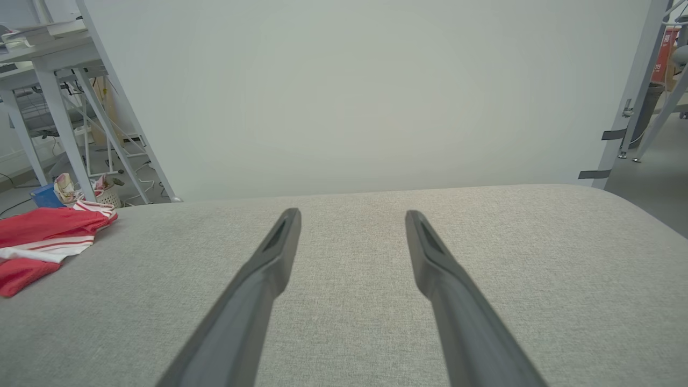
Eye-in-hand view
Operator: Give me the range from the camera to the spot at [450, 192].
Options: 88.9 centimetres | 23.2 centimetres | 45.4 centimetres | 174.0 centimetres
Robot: 45.4 centimetres
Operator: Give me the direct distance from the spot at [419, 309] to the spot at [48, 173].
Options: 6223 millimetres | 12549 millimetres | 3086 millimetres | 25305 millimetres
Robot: 3086 millimetres
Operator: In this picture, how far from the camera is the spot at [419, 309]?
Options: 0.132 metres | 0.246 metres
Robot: 0.246 metres
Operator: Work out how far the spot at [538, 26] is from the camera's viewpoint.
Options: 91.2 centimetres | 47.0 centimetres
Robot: 47.0 centimetres
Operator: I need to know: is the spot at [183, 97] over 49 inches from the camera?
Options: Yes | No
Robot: No
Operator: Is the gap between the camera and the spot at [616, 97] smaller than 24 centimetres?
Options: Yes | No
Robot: No
